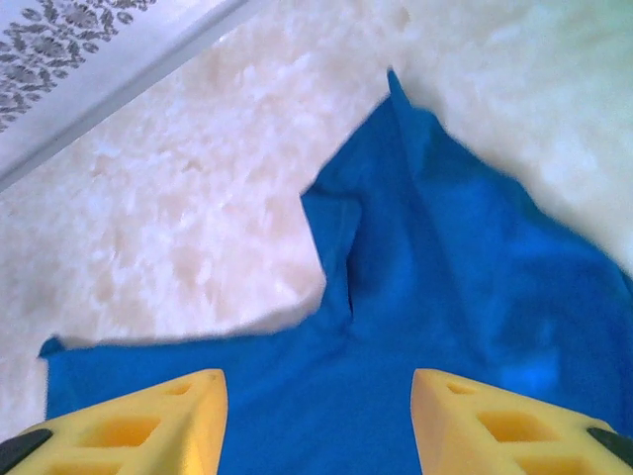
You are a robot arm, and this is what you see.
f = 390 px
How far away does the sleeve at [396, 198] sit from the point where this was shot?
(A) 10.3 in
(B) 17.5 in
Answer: (A)
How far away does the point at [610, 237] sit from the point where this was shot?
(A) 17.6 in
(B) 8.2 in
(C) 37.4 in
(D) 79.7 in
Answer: (B)
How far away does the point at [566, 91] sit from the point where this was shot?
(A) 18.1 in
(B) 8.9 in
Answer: (B)
